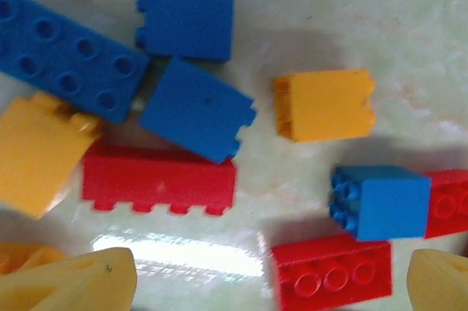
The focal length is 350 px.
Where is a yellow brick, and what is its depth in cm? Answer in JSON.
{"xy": [321, 105], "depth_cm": 15.7}
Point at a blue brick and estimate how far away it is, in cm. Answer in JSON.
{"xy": [193, 110], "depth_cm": 14.5}
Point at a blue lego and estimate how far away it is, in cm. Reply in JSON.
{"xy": [35, 45], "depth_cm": 14.0}
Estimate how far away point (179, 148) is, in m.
0.174
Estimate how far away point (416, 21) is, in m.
0.196
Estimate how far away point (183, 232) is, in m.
0.183
